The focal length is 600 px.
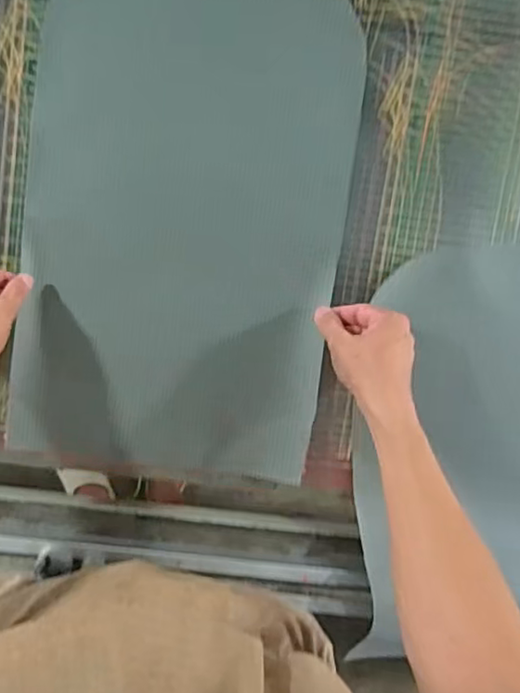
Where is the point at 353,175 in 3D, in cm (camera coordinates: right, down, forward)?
(8.9, -17.4, 66.1)

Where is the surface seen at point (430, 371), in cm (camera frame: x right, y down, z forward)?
(18.1, 3.1, 71.0)

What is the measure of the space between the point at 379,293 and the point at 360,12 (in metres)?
0.28

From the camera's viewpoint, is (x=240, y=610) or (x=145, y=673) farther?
(x=240, y=610)

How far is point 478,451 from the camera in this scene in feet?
2.40

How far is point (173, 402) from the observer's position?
644mm

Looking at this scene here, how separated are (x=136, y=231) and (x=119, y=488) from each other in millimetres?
893

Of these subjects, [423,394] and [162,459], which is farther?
[423,394]

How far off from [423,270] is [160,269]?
0.28 metres

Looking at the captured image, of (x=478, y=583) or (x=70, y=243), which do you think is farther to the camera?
(x=70, y=243)

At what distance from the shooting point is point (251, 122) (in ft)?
2.07

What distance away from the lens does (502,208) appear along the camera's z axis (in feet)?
2.29

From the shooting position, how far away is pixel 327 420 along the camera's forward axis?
678 mm

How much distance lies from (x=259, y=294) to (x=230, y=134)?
0.541ft

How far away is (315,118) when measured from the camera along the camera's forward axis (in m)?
0.64

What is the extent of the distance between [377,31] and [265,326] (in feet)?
1.02

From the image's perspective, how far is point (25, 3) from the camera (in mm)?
576

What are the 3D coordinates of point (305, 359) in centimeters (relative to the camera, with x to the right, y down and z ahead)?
(4.1, 1.7, 65.0)

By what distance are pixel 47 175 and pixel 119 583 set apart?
0.40 meters

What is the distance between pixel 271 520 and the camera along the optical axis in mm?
679

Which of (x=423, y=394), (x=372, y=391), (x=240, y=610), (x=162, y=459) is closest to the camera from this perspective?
(x=240, y=610)

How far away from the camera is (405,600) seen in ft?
1.57

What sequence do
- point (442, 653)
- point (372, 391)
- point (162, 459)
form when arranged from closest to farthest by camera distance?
point (442, 653)
point (372, 391)
point (162, 459)
